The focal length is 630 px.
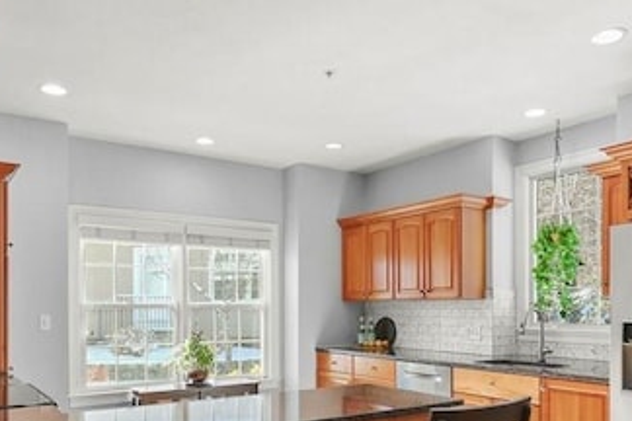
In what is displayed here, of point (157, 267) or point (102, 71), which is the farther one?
point (157, 267)

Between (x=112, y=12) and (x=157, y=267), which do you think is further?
(x=157, y=267)

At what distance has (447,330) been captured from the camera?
17.5ft

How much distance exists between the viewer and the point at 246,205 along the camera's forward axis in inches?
236

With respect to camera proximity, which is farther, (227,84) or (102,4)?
(227,84)

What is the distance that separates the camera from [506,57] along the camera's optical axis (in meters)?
3.58

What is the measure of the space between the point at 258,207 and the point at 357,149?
45.8 inches

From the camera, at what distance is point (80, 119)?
4731mm

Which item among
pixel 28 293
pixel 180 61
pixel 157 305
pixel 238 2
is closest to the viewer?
pixel 238 2

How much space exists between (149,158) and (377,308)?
2581 millimetres

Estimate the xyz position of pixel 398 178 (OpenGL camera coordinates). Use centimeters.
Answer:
(79, 29, -606)

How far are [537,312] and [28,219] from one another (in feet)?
12.6

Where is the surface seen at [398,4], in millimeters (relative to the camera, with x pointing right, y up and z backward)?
(379, 920, -2993)

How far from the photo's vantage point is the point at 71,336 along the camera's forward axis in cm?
499

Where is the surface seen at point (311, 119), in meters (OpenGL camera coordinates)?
(-0.03, 0.64, -4.71)

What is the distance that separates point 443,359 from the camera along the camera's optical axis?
15.6 feet

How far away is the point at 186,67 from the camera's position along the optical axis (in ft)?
12.3

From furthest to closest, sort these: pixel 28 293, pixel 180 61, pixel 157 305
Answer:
pixel 157 305, pixel 28 293, pixel 180 61

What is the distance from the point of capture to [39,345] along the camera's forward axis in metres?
4.55

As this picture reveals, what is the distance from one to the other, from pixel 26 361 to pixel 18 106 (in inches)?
70.9

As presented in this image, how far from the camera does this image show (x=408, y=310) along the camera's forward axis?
5.77m

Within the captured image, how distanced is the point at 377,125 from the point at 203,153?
1674 mm

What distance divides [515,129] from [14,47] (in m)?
3.47
